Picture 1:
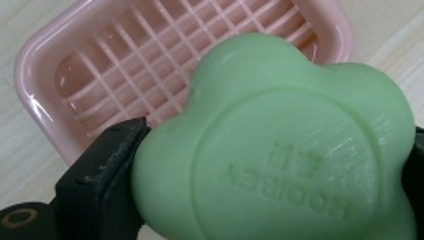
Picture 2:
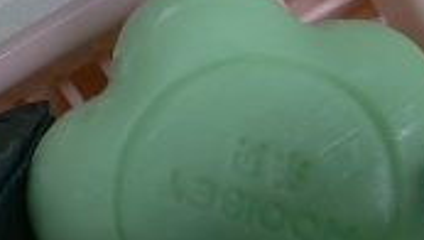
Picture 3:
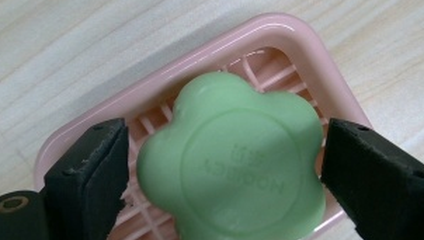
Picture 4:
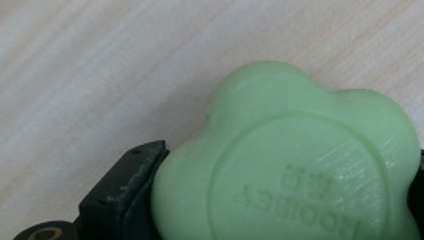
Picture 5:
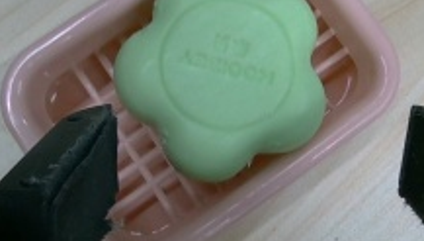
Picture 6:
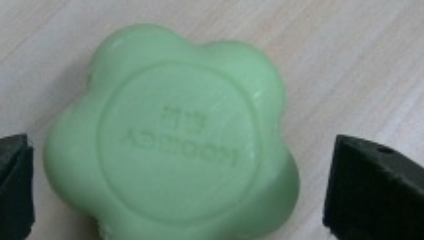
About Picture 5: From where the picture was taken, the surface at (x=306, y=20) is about 127 millimetres away.
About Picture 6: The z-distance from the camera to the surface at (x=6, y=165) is 76 millimetres.
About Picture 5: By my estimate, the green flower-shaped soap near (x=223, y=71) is 120 millimetres from the camera.
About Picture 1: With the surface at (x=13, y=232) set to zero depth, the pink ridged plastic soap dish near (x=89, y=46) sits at 92 millimetres.
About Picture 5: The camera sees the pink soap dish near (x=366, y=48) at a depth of 148 millimetres.
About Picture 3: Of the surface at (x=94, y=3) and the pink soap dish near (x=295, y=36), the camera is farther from the surface at (x=94, y=3).
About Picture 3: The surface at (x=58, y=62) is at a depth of 140 millimetres.
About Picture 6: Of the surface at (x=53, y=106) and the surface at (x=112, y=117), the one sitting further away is the surface at (x=53, y=106).
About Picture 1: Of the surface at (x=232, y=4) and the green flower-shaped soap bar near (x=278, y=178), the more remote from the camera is the surface at (x=232, y=4).
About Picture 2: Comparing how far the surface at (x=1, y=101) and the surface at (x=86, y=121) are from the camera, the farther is the surface at (x=1, y=101).
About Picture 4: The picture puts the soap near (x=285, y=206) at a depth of 68 millimetres.
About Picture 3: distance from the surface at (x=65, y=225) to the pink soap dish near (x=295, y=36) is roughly 104 millimetres
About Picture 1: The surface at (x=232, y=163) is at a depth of 71 millimetres.
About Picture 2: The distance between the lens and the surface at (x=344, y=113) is 72 millimetres.
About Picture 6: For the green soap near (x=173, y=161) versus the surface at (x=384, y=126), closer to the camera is the green soap near (x=173, y=161).
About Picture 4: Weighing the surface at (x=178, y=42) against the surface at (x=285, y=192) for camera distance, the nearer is the surface at (x=285, y=192).
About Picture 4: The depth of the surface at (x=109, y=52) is 121 millimetres.
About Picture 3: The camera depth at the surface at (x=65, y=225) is 66 millimetres.
